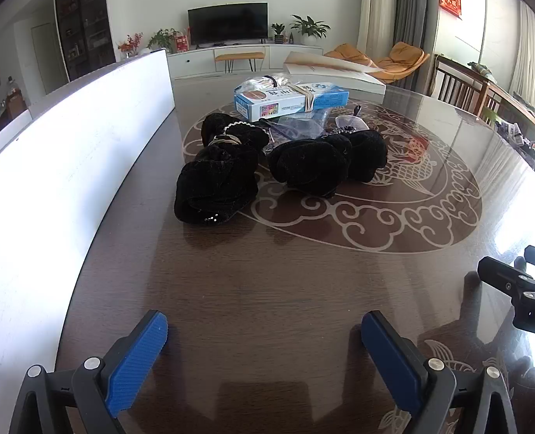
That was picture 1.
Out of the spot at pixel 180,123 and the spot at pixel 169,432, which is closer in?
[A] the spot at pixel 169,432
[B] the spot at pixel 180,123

[A]

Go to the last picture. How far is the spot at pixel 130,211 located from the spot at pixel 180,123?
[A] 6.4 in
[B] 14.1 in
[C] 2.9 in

[A]

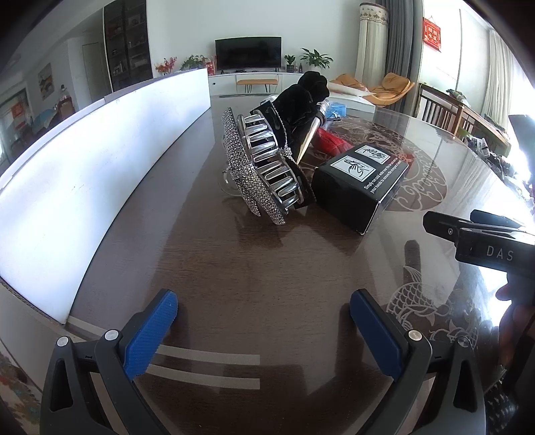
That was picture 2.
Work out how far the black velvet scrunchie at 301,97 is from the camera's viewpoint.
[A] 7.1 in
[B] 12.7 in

[A]

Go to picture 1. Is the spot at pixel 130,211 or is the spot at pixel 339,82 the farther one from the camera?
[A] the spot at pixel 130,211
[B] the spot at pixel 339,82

[B]

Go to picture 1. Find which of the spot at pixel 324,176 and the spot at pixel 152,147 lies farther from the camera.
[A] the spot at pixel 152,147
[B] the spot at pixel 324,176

[A]

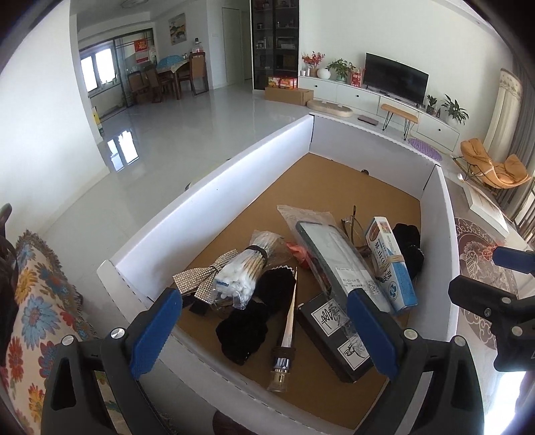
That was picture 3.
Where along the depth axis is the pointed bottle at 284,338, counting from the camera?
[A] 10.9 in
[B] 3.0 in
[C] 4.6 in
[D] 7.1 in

[D]

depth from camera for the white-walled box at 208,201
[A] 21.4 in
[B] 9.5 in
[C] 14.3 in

[B]

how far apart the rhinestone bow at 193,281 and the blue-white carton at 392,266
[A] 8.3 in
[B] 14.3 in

[A]

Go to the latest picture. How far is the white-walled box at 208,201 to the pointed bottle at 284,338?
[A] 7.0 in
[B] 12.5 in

[A]

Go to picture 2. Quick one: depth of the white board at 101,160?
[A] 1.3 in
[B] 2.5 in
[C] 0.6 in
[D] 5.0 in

[D]

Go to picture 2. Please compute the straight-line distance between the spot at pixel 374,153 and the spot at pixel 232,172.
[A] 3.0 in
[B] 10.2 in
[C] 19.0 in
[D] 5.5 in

[D]

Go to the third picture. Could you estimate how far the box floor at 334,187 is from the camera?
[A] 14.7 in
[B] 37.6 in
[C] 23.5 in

[A]

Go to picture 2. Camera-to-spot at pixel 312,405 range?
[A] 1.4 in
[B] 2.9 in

[B]

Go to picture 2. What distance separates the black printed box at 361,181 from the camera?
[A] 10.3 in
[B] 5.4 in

[B]

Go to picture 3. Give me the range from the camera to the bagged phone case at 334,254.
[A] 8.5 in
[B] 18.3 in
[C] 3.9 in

[A]

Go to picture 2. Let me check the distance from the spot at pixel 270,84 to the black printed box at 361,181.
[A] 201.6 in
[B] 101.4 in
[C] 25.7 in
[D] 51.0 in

[B]

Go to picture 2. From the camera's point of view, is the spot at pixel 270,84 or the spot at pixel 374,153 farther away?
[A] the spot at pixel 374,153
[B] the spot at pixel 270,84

[B]

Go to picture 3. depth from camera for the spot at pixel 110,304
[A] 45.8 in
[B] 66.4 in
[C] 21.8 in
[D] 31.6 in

[D]

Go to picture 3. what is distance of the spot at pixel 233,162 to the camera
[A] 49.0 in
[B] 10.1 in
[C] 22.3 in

[B]

